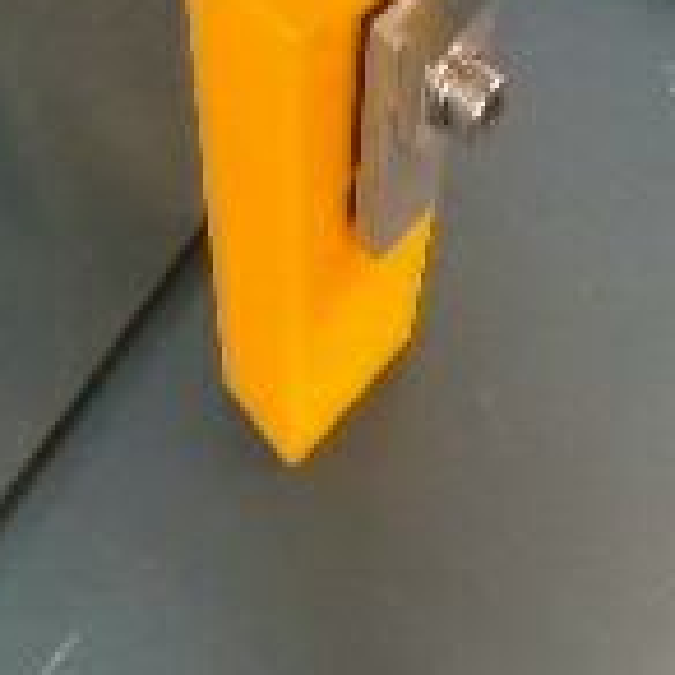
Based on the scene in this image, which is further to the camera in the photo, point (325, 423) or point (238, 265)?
point (325, 423)

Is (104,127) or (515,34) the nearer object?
(104,127)

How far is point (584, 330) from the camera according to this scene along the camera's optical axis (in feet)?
0.685

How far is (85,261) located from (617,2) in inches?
8.33

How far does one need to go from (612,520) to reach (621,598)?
1.5 cm

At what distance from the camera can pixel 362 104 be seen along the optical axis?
0.424 feet

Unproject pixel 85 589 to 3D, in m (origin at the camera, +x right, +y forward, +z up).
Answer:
(-0.060, 0.170, -0.045)

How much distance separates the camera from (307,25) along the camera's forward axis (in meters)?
0.113

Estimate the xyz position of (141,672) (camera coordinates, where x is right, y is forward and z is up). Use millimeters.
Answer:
(-44, 162, -57)

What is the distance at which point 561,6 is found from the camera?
0.904ft

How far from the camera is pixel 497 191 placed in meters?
0.232

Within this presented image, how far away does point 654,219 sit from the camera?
0.751 feet

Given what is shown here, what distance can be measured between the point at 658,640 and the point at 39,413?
0.152 meters

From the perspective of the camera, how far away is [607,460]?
190 mm

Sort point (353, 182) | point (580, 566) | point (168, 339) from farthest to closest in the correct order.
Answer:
point (168, 339) > point (580, 566) > point (353, 182)

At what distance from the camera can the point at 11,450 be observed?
0.171 m

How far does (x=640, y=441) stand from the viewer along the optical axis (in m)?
0.193

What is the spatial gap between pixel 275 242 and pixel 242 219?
0.010 m

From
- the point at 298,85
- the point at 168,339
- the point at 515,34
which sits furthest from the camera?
the point at 515,34

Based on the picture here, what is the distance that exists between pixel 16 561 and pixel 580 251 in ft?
0.557

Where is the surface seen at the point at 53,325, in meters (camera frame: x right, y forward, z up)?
(-0.072, 0.179, 0.002)

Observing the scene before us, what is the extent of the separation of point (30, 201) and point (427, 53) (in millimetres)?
110

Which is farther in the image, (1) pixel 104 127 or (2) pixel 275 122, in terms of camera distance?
(1) pixel 104 127
